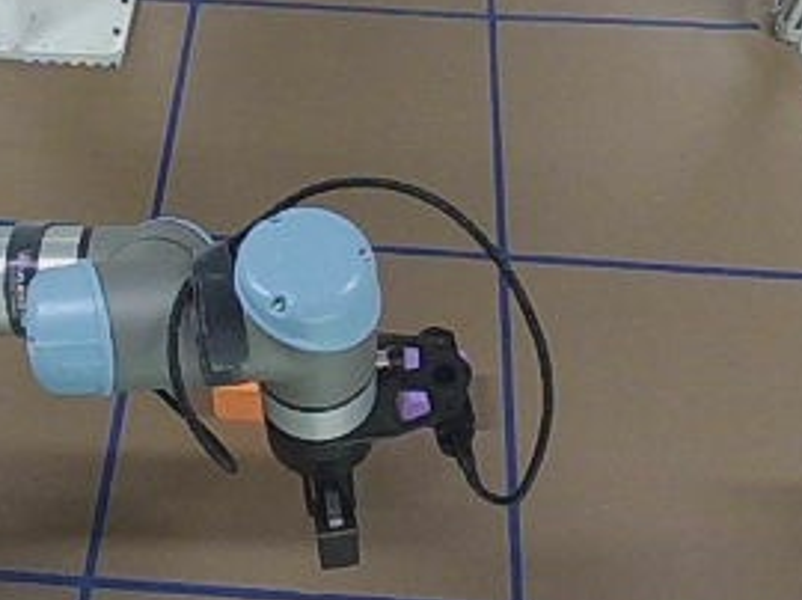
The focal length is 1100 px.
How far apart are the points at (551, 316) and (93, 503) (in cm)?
52.1
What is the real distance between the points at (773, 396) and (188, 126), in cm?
72.9
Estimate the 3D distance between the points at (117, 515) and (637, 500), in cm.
50.3
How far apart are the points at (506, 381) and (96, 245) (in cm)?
56.3
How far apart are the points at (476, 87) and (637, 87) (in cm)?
20.3
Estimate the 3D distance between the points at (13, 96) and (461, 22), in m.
0.590
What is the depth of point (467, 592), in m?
1.016
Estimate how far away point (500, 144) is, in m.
1.333
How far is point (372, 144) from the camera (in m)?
1.329
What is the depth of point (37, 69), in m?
1.397
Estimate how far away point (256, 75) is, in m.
1.398
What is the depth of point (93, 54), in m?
1.401
